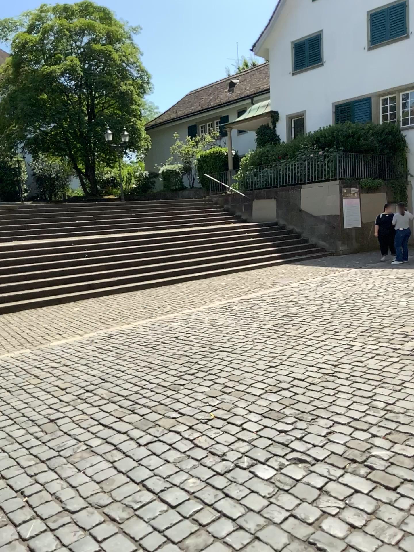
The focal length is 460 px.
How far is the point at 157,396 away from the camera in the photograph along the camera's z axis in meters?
4.07

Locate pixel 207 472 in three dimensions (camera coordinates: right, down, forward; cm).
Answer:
(-1, 118, 273)

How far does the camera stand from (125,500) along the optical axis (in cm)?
252

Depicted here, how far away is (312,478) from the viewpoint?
101 inches

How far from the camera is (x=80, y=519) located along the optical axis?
94.3 inches

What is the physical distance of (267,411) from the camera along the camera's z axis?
11.6 ft

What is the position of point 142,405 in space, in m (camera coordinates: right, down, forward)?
(-0.56, 1.12, 3.90)

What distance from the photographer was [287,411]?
3.53 m

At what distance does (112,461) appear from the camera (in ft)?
9.66

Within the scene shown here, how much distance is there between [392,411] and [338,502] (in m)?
1.22

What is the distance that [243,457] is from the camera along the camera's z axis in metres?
2.87

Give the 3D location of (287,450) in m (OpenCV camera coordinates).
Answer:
(0.50, 1.13, 2.92)

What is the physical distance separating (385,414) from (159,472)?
1687 millimetres

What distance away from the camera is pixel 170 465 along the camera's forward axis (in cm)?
284
